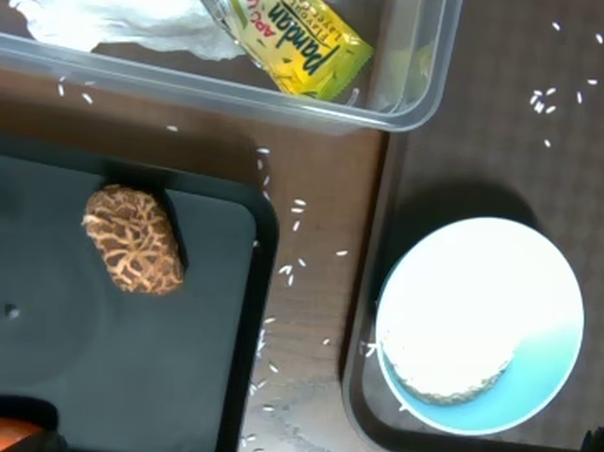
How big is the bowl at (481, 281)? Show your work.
Actual size ≈ 12.2 cm
Edge pixels: (479, 218), (479, 434)
Size in the image = 434 − 218 = 216 px
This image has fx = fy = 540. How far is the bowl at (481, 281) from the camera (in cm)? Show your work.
Distance = focal length × actual size ÷ size in the image = 540 × 12.2 ÷ 216 = 30.5 cm
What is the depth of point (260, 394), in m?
0.326
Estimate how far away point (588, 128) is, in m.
0.341
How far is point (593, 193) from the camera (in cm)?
34.5
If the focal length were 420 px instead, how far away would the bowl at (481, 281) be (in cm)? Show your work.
Distance = focal length × actual size ÷ size in the image = 420 × 12.2 ÷ 216 = 23.7 cm
